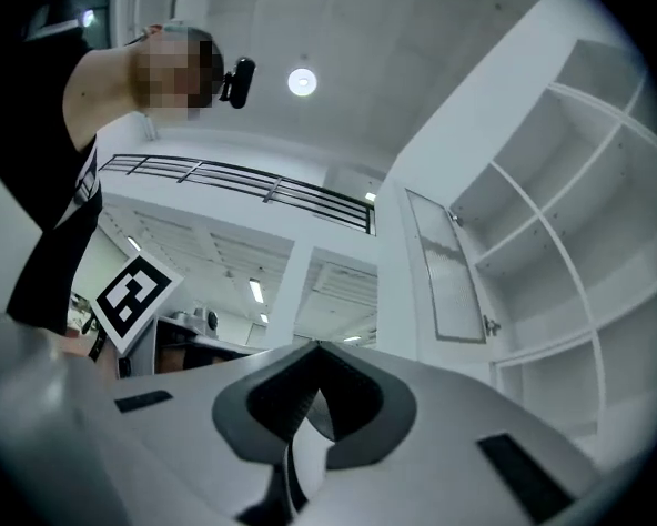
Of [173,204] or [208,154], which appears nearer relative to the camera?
[173,204]

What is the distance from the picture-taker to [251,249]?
97.15 inches

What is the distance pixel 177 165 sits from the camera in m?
2.086

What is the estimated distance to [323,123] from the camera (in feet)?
10.816

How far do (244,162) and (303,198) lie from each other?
6.273 feet

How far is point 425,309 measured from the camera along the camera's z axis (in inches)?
13.10

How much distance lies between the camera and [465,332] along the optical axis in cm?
32.9

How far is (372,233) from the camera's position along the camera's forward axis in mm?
2498

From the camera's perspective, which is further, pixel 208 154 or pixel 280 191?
pixel 208 154

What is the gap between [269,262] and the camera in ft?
8.882

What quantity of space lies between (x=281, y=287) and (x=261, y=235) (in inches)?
28.84

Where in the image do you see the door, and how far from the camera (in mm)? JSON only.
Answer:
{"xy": [451, 279], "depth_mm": 408}

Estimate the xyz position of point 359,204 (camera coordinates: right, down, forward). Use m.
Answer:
(0.525, -0.992, 2.765)

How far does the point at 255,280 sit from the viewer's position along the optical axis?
2.672 metres

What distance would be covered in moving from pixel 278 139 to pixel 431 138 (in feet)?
11.502

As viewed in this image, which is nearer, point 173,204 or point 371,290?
point 173,204

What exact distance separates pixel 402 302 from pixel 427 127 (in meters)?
1.833

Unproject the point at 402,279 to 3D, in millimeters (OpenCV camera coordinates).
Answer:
(625, 136, 1364)
